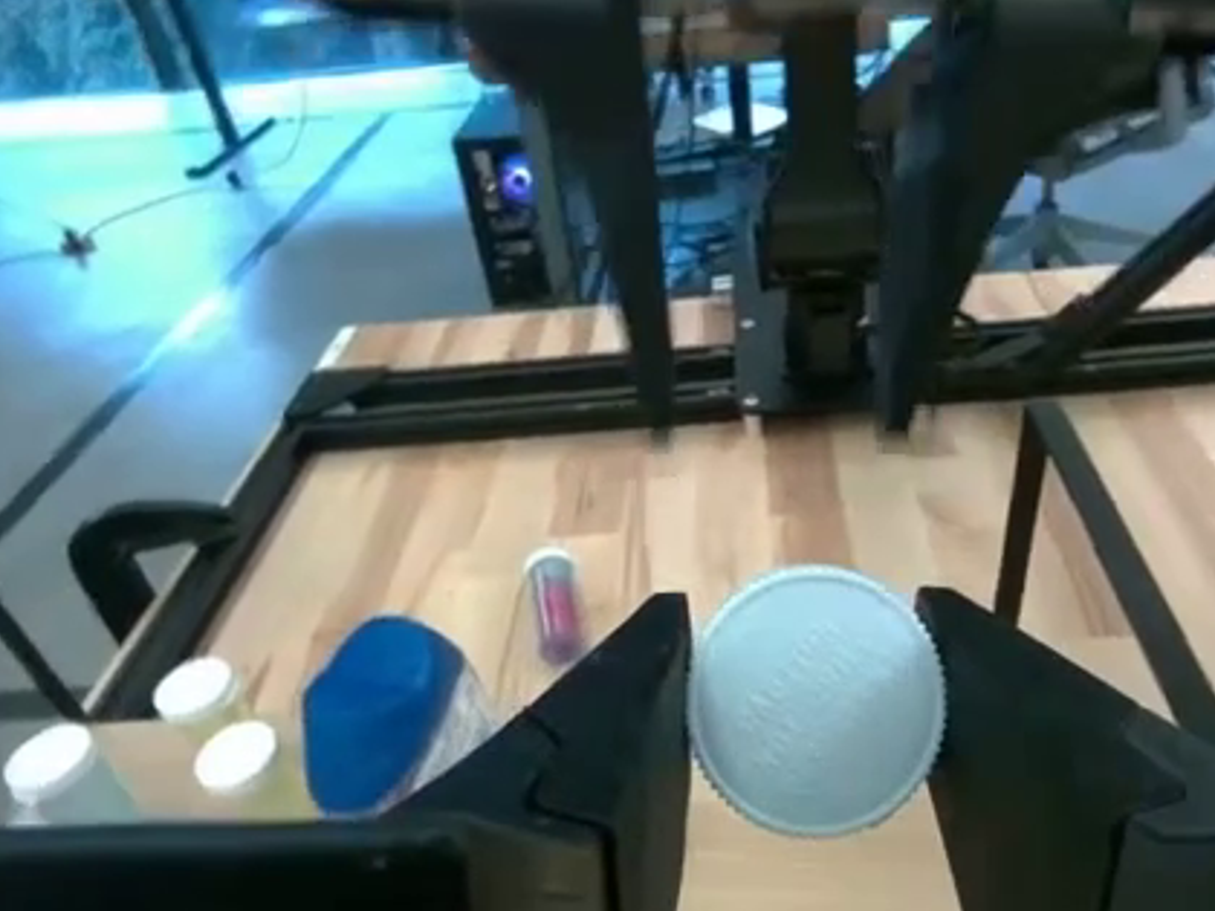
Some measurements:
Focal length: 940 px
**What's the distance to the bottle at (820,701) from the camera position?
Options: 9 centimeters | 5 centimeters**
9 centimeters

